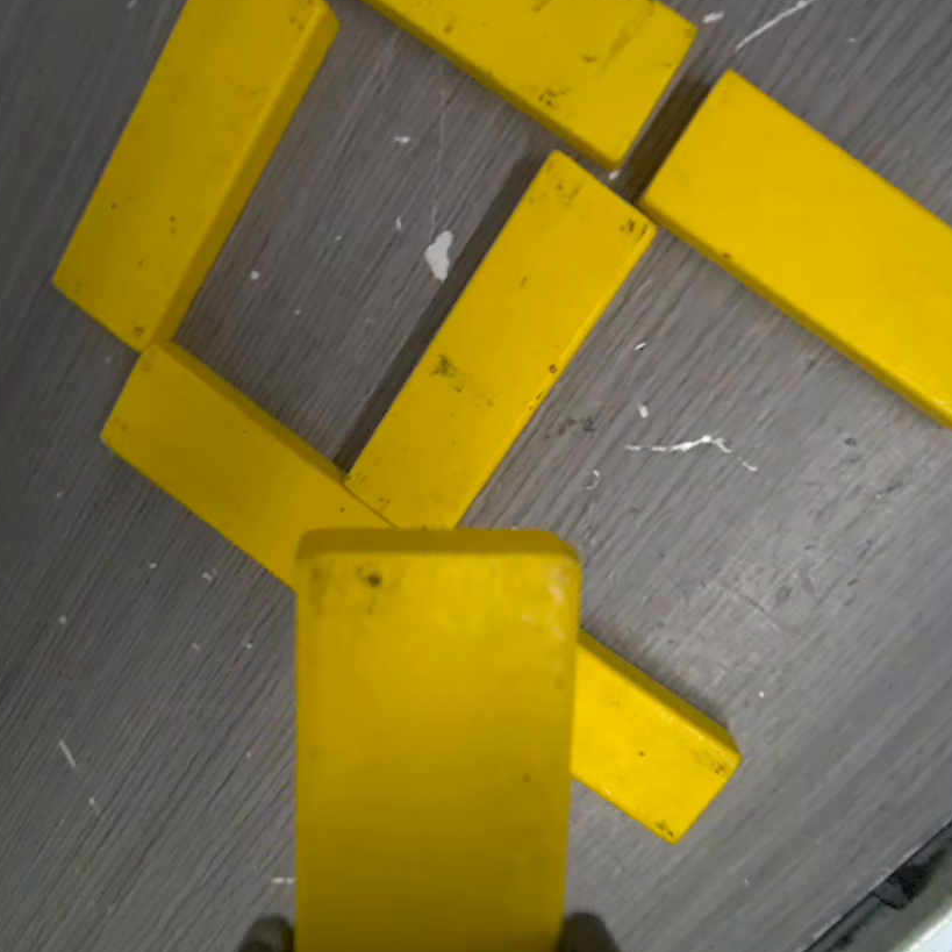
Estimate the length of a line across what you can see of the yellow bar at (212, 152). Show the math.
Physical span ≈ 3.3 cm
Endpoints: (132, 114), (259, 175)
Span in the image = √((259 - 132)² + (175 - 114)²) = 141 px
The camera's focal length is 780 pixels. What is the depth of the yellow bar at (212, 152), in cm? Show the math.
Distance from the camera = focal length · physical span / span in the image = 780 · 3.3 / 141 = 18.3 cm
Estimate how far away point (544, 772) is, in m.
0.08
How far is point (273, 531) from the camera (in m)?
0.20
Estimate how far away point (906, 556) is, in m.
0.19
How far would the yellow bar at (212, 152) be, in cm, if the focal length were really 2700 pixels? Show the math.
Distance from the camera = focal length · physical span / span in the image = 2700 · 3.3 / 141 = 63.2 cm
